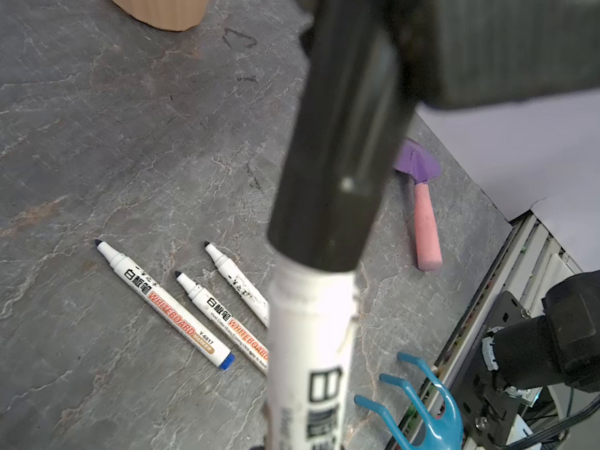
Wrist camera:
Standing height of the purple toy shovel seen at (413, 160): 2.8 cm
